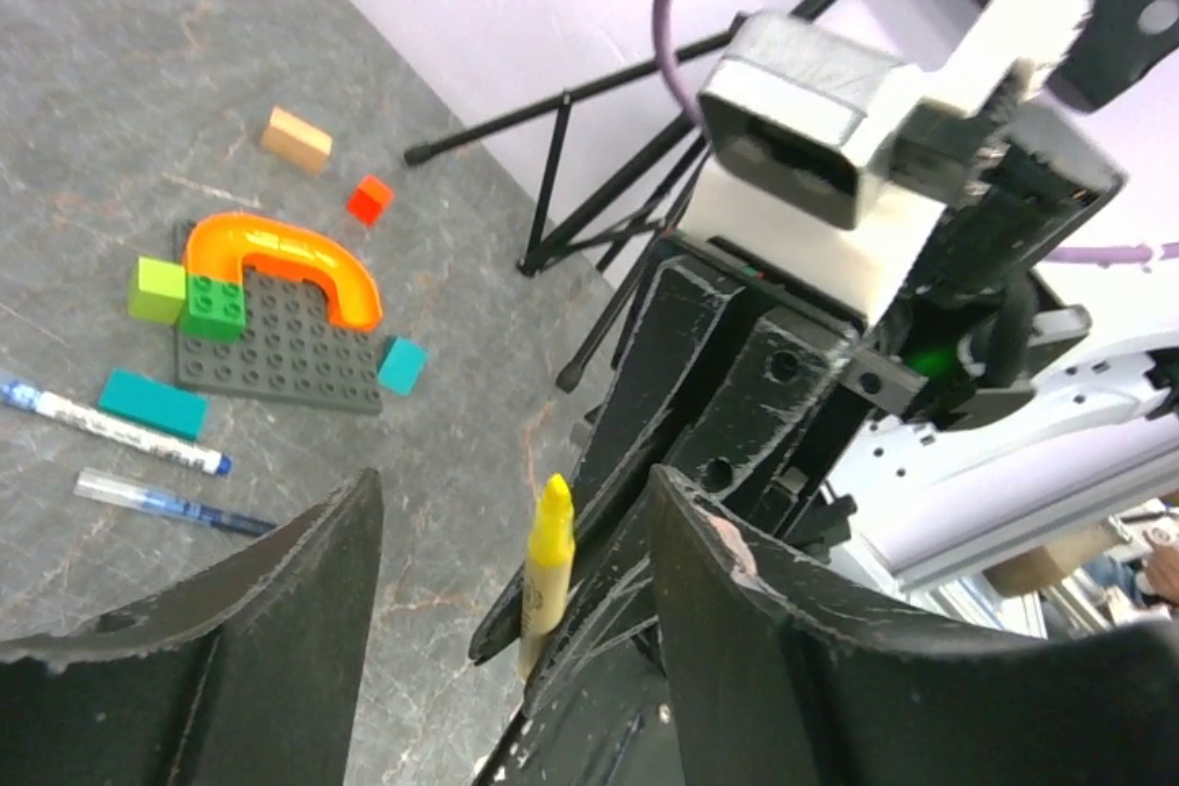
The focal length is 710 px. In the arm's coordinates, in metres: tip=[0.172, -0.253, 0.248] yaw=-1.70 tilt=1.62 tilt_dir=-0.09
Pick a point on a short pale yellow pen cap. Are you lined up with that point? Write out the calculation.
Short pale yellow pen cap: at (552, 533)
Where the gripper would land if it went straight down: (183, 763)
Error right in the image ≈ 0.016 m
Error up in the image ≈ -0.003 m
Image right, in the arm's axes = (cos(yaw), sin(yaw)) = (cos(-1.70), sin(-1.70)) = (-0.129, -0.992)
Image up, in the arm's axes = (-sin(yaw), cos(yaw)) = (0.992, -0.129)
Move = error right × image right + error up × image up = 0.016 × (-0.129, -0.992) + (-0.003) × (0.992, -0.129) = (-0.005, -0.015) m
New position = tip + move = (0.172, -0.253) + (-0.005, -0.015) = (0.167, -0.268) m
Length of the move = √((-0.005)² + (-0.015)²) = 0.016 m
Lined up (within 0.02 m)? 0.016 < 0.02, so yes
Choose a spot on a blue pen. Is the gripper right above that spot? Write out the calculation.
Blue pen: at (103, 487)
Where the gripper would land if it went straight down: (183, 763)
Error right in the image ≈ -0.073 m
Error up in the image ≈ 0.103 m
Image right, in the arm's axes = (cos(yaw), sin(yaw)) = (cos(-1.70), sin(-1.70)) = (-0.129, -0.992)
Image up, in the arm's axes = (-sin(yaw), cos(yaw)) = (0.992, -0.129)
Move = error right × image right + error up × image up = -0.073 × (-0.129, -0.992) + 0.103 × (0.992, -0.129) = (0.112, 0.059) m
New position = tip + move = (0.172, -0.253) + (0.112, 0.059) = (0.284, -0.194) m
Length of the move = √(0.112² + 0.059²) = 0.127 m
Lined up (within 0.02 m)? 0.127 ≥ 0.02, so no
